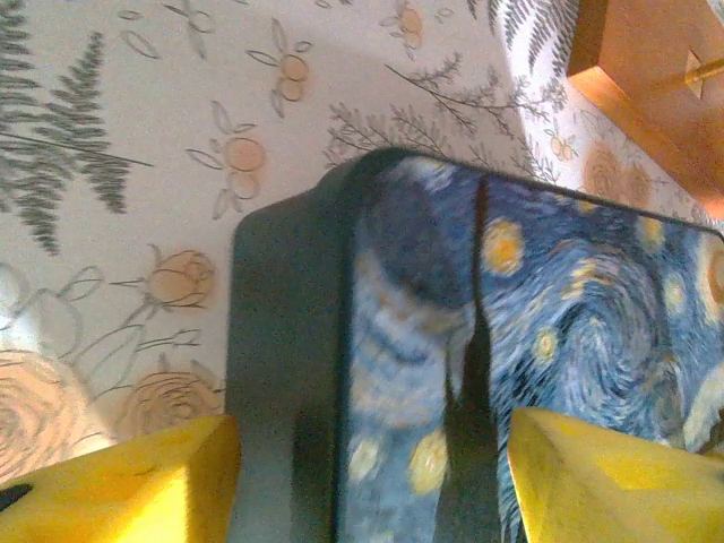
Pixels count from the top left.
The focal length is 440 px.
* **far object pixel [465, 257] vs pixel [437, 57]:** Pixel [437, 57].
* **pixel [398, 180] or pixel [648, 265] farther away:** Pixel [648, 265].
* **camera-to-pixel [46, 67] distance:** 11.4 cm.
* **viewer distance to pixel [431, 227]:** 8.5 cm.
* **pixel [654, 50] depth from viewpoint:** 26.1 cm.
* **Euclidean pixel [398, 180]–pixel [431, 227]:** 1.1 cm.
